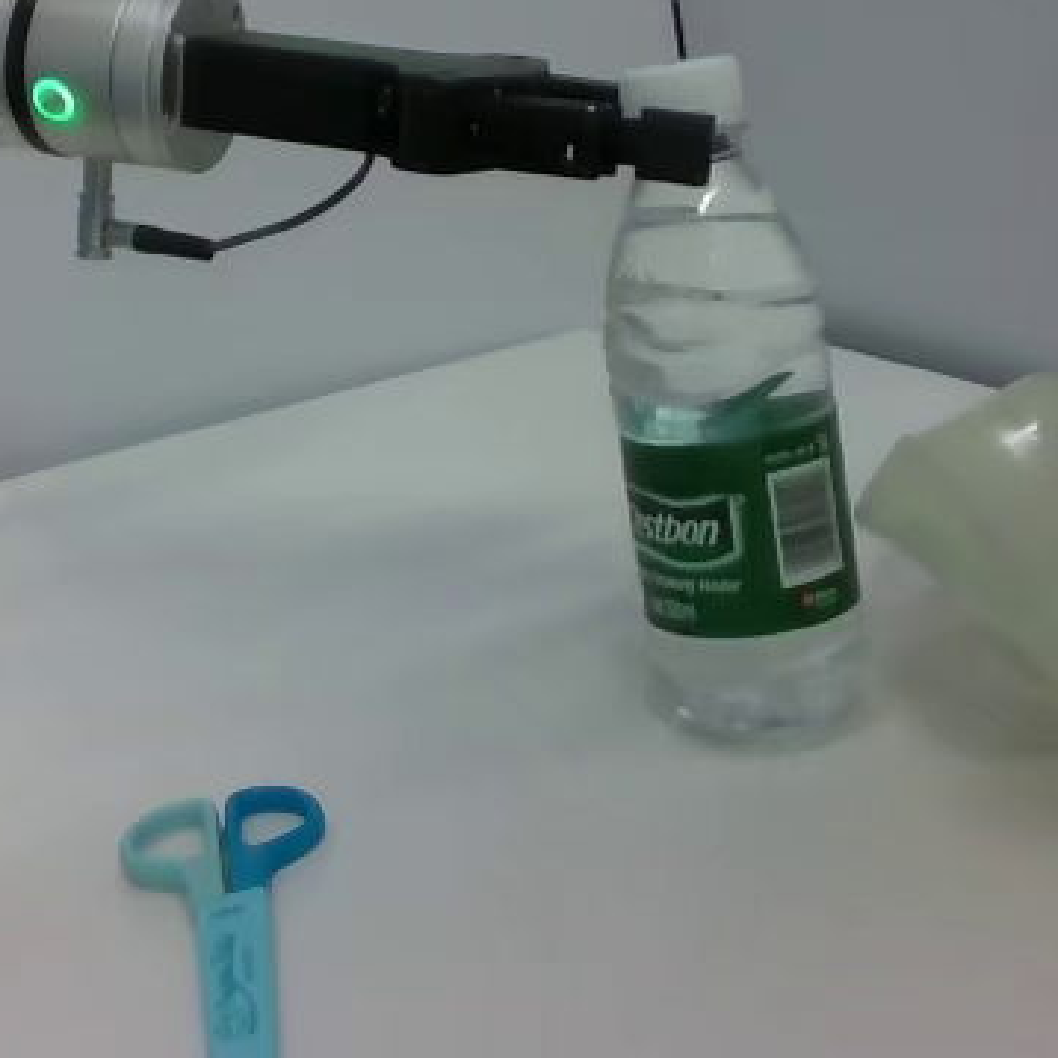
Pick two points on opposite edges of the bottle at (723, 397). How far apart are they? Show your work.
Real span ~ 17.7 cm
Edge pixels: (681, 64), (766, 739)
Span in the image = sqrt((766 - 681)**2 + (739 - 64)**2) = 680 px
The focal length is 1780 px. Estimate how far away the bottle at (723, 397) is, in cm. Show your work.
Distance from the camera = focal length * real span / span in the image = 1780 * 17.7 / 680 = 46.3 cm
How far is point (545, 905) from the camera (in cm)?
42.7
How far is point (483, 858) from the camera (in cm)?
45.1
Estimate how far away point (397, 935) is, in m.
0.424
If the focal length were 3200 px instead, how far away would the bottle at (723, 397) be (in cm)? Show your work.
Distance from the camera = focal length * real span / span in the image = 3200 * 17.7 / 680 = 83.3 cm
